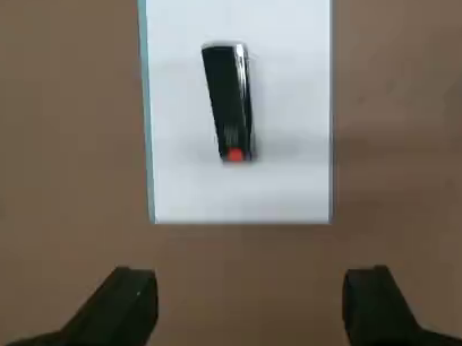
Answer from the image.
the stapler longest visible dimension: 0.12 meters
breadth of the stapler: 0.04 meters
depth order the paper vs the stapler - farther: The paper
